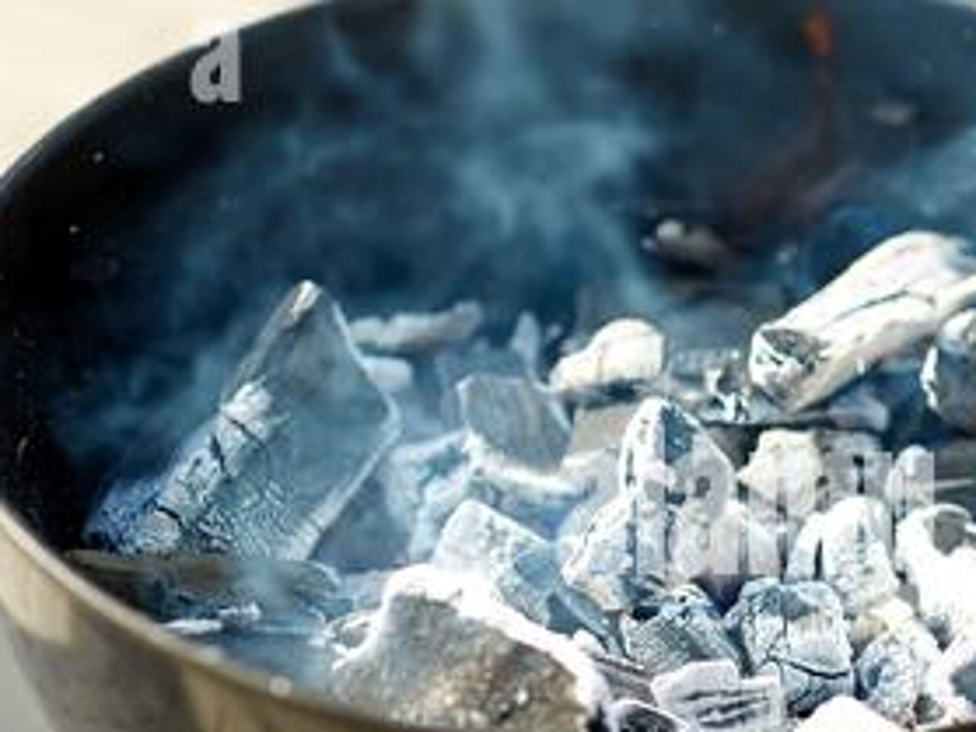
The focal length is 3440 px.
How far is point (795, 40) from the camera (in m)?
1.401
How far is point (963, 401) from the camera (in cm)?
133.7
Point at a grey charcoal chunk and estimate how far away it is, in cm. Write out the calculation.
Location: (274, 446)
Edges: (187, 551), (351, 344)
Apparent size = √((351 - 187)² + (551 - 344)²) = 264 px
Actual size ≈ 10.0 cm
Distance from the camera = focal length · actual size / apparent size = 3440 · 10.0 / 264 = 130.3 cm
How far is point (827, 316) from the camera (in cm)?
135.5
